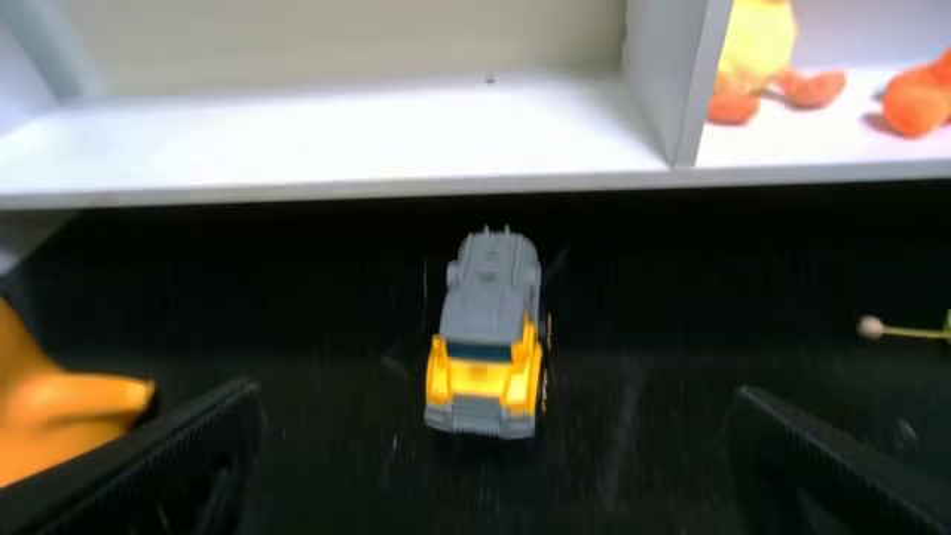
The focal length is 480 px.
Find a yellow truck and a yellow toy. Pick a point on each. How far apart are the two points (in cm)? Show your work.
Yellow truck: at (486, 370), depth ≈ 23.8 cm
Yellow toy: at (754, 69), depth ≈ 33.3 cm
Gap across the image ≈ 26.9 cm
Depth gap = 33.3 − 23.8 = 9.5 cm
Straight-line distance = √(gap across the image² + depth gap²) = √(26.9² + 9.5²) = 28.5 cm
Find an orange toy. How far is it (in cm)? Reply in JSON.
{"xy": [67, 410], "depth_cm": 21.5}
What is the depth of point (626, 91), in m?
0.375
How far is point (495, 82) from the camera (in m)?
0.406
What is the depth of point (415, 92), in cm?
40.0
